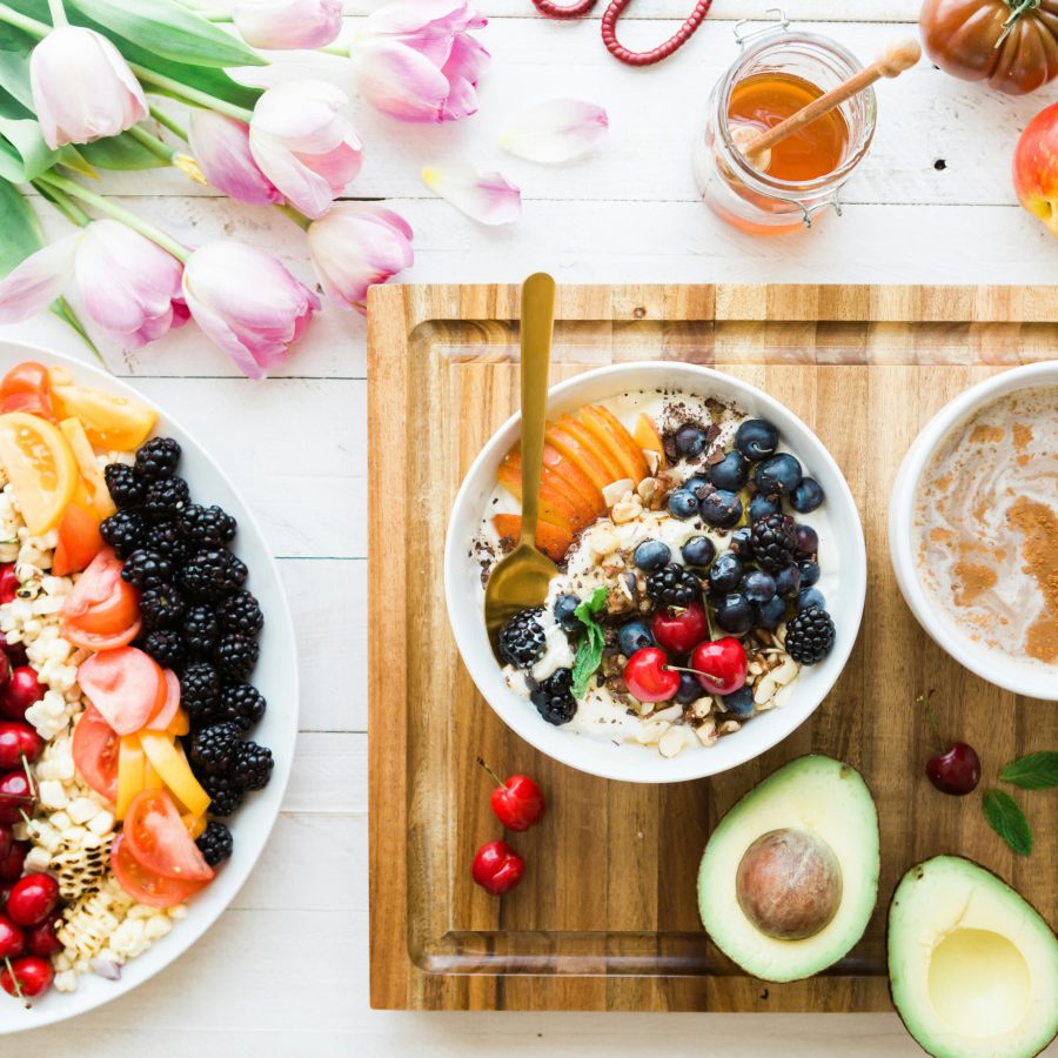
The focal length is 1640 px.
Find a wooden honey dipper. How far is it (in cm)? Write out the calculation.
Position in the image: (823, 104)
Endpoints: (743, 153), (919, 47)
Span in the image = √((919 - 743)² + (153 - 47)²) = 205 px
Physical span ≈ 8.3 cm
Distance = focal length · physical span / span in the image = 1640 · 8.3 / 205 = 66.4 cm
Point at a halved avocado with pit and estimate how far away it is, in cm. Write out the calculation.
Position in the image: (792, 871)
Endpoints: (752, 975), (837, 761)
Span in the image = √((837 - 752)² + (975 - 761)²) = 230 px
Physical span ≈ 9.1 cm
Distance = focal length · physical span / span in the image = 1640 · 9.1 / 230 = 64.9 cm
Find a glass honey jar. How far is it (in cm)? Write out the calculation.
Position in the image: (795, 158)
Endpoints: (752, 233), (809, 33)
Span in the image = √((809 - 752)² + (233 - 33)²) = 208 px
Physical span ≈ 9.1 cm
Distance = focal length · physical span / span in the image = 1640 · 9.1 / 208 = 71.8 cm
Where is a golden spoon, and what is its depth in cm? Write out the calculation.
Position in the image: (524, 557)
Endpoints: (500, 660), (542, 272)
Span in the image = √((542 - 500)² + (660 - 272)²) = 390 px
Physical span ≈ 15.1 cm
Distance = focal length · physical span / span in the image = 1640 · 15.1 / 390 = 63.5 cm
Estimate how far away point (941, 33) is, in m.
0.718
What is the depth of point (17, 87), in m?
0.715
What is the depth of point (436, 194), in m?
0.743
